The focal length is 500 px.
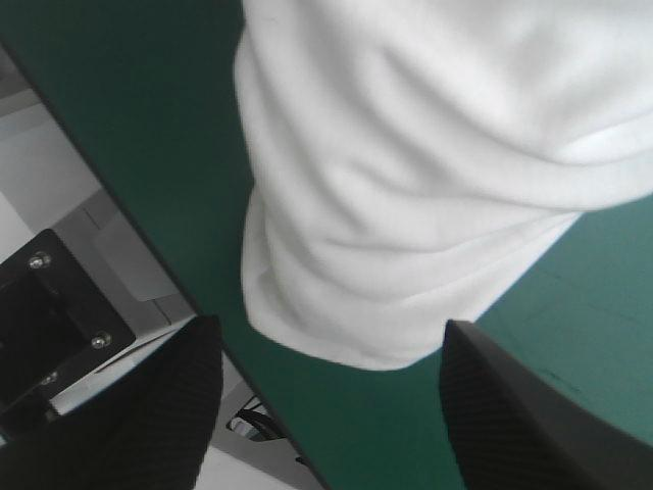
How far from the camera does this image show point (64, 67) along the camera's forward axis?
16.6cm

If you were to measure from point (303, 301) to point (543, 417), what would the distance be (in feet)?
0.261

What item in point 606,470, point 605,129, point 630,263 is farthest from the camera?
point 630,263

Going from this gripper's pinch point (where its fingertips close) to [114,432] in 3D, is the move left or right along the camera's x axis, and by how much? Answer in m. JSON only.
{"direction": "left", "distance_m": 0.031}

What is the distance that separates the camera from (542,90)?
103 mm

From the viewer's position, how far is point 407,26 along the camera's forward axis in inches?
4.05

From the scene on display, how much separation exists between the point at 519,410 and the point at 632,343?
98mm

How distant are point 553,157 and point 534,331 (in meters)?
0.074

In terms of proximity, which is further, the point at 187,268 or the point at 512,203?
the point at 187,268

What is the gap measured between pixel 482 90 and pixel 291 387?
0.418 feet

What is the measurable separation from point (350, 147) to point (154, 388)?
66 mm

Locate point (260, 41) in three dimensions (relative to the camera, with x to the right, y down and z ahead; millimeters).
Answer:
(-15, -43, 121)

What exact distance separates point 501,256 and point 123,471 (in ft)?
0.368

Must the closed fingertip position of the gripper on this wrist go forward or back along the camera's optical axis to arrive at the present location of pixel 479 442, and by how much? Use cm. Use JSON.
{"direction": "back", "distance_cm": 2.6}

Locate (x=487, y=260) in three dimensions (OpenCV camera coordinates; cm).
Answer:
(4.6, 1.1, 14.5)

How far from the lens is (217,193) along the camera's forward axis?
16.9cm

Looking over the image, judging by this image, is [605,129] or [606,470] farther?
[605,129]

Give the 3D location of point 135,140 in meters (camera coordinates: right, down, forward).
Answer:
(-0.063, -0.027, 0.169)

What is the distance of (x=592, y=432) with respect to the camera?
0.244 ft

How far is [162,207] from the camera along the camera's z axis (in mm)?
173

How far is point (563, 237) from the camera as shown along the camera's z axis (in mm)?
152

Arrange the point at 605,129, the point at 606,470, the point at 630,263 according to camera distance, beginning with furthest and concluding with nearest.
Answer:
the point at 630,263
the point at 605,129
the point at 606,470

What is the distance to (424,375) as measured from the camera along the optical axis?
176 mm

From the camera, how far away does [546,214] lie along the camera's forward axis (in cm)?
12.6

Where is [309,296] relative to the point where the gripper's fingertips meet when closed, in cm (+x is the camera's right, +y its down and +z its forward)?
(-0.6, -1.0, 2.3)

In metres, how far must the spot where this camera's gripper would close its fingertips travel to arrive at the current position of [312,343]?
0.042

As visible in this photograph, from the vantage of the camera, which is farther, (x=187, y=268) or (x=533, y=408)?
(x=187, y=268)
